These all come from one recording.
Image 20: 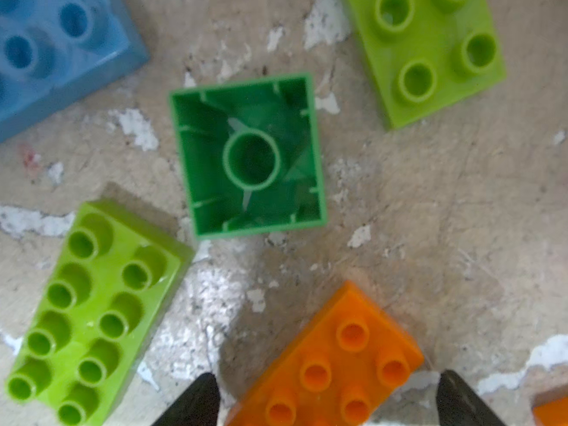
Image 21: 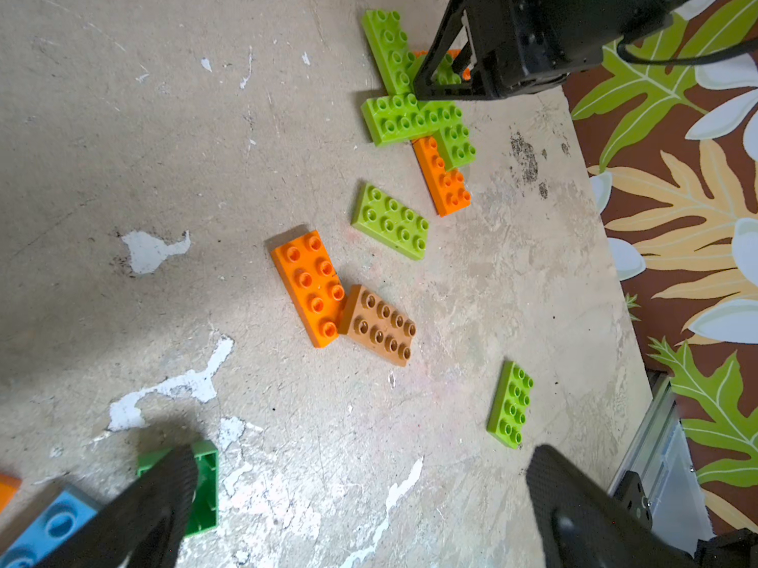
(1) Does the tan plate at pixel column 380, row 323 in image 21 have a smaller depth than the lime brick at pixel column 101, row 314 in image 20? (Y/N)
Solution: N.
